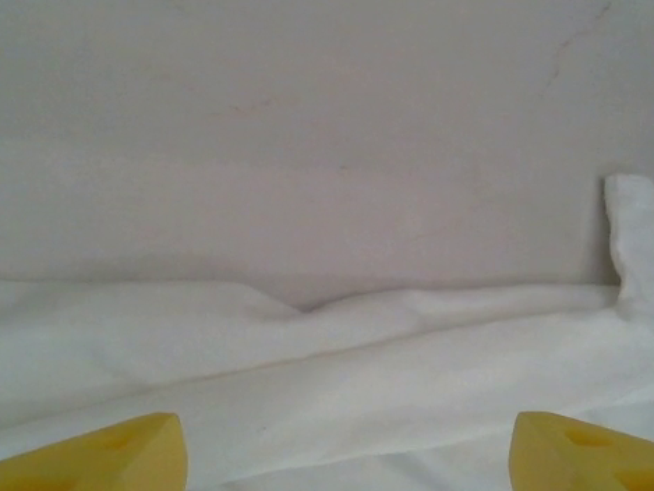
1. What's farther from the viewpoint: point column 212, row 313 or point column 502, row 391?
point column 502, row 391
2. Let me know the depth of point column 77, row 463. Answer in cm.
7.4
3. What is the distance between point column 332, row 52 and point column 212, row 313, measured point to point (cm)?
12.4
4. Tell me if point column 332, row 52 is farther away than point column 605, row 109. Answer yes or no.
No
